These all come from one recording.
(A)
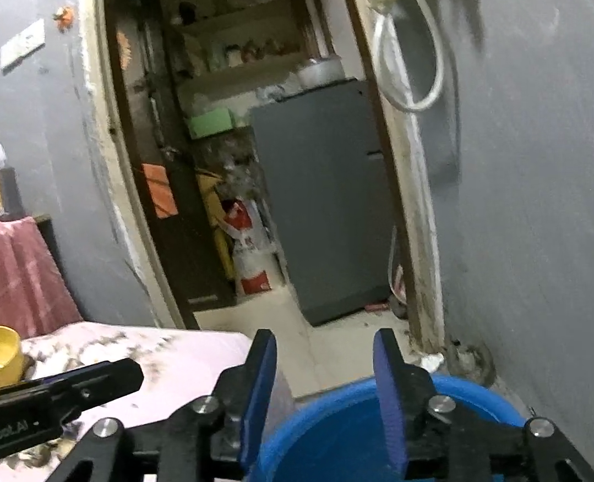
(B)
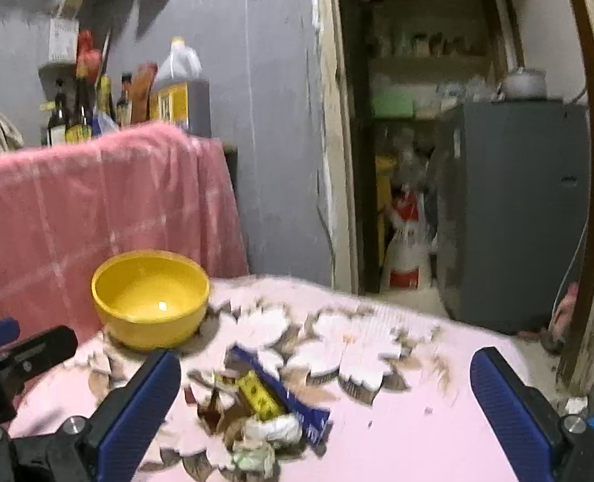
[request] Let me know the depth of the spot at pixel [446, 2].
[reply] Roughly 1507 mm.
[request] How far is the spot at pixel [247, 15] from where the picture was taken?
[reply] Roughly 678 mm.
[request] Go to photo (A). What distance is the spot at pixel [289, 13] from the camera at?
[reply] Roughly 1780 mm.
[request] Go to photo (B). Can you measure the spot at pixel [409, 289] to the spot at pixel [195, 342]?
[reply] Roughly 1434 mm.
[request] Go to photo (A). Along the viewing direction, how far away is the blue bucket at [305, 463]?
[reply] Roughly 330 mm.
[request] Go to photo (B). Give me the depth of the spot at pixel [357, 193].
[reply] Roughly 811 mm.
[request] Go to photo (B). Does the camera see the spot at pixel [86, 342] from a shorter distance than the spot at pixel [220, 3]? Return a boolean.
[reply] True
